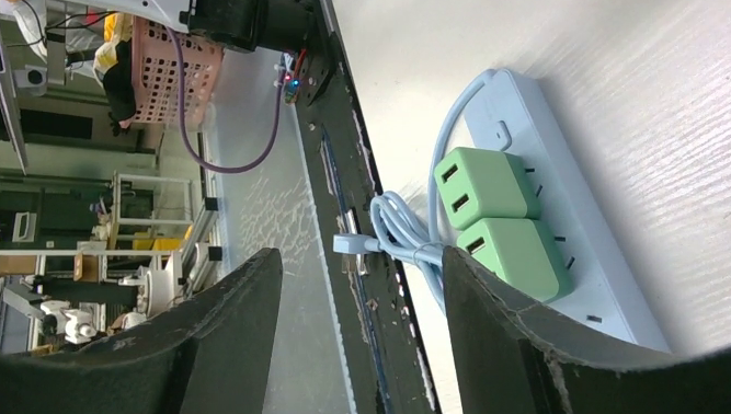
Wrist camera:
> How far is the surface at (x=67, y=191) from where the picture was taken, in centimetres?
around 504.4 centimetres
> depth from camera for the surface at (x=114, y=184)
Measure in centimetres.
around 481.3 centimetres
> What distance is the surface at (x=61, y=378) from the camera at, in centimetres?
around 4.5 centimetres
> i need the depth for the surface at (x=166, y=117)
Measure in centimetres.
around 103.9 centimetres
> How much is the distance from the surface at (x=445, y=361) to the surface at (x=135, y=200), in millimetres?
around 5210 millimetres
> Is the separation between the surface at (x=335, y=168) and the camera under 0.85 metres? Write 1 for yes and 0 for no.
1
